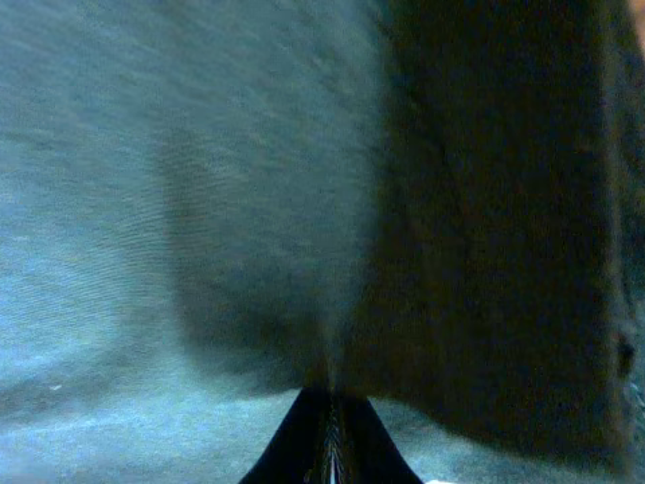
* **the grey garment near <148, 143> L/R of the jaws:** Left
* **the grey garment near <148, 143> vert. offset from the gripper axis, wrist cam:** Up 5.9 cm
